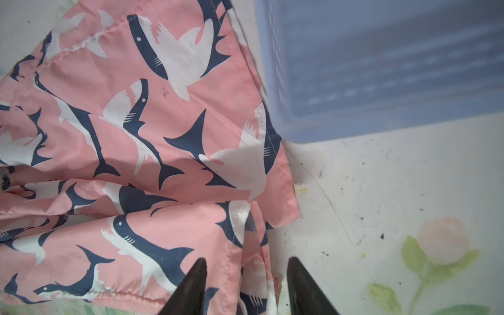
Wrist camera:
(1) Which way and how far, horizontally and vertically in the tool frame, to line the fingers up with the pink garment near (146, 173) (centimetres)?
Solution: 13.8 to the left, 3.1 down
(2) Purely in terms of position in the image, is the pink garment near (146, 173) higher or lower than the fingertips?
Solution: higher
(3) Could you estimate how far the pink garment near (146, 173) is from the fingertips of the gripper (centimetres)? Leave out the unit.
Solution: 20.8
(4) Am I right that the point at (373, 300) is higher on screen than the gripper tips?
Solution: no
